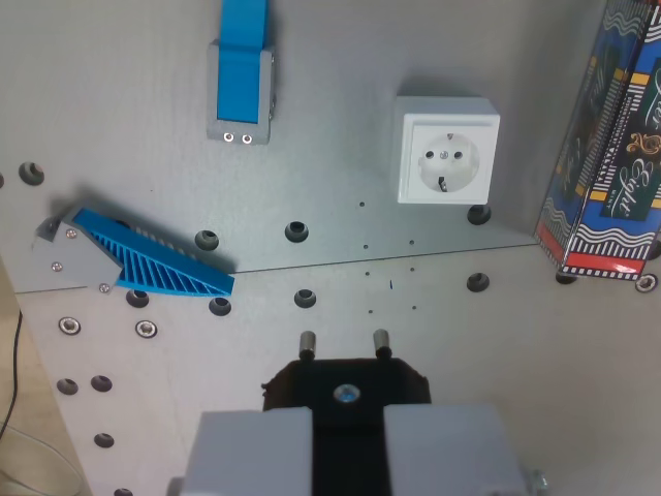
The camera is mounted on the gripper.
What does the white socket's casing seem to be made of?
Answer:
Hard plastic
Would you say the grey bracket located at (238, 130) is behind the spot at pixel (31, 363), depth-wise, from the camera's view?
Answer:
nope
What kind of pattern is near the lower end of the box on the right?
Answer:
It has black and white wavy lines.
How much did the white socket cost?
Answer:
Can't tell from the photo
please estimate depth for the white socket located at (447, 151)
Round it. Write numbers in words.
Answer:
forty-two centimetres
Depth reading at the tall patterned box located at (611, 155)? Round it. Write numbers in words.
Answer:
thirty-nine centimetres
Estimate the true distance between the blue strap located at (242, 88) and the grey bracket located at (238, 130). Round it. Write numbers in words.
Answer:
three centimetres
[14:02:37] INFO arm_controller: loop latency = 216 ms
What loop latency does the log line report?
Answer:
The log line reports a loop latency of 216 ms.
